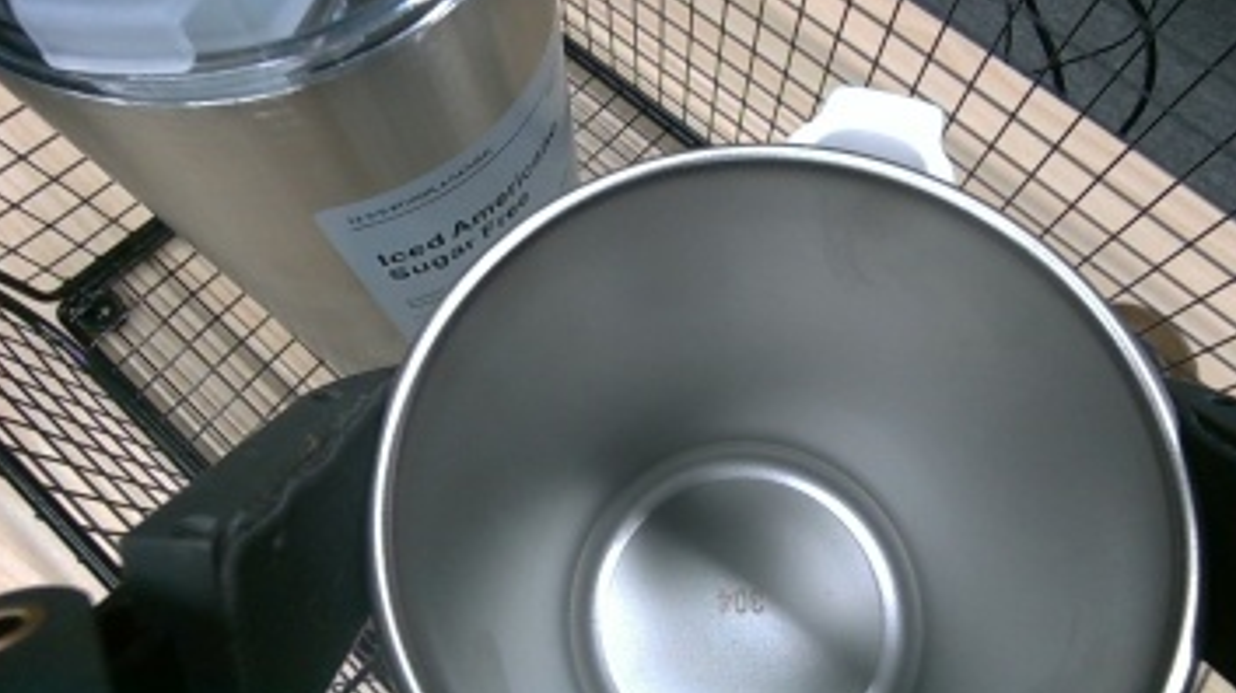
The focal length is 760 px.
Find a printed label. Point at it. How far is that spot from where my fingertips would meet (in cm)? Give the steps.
Where the fingertips would meet: pixel (752, 393), depth ≈ 11.2 cm
Printed label: pixel (418, 232), depth ≈ 13.7 cm
Forward = object depth - fingertip depth = 13.7 - 11.2 = 2.5 cm
Right of the fingertips ≈ -5.8 cm
Down from the fingertips ≈ -2.7 cm
Straight-line distance = sqrt(forward^2 + right^2 + down^2) = sqrt(2.5^2 + (-5.8)^2 + (-2.7)^2) = 6.9 cm
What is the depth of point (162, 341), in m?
0.263
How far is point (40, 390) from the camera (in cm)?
24.7
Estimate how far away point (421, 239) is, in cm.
13.8
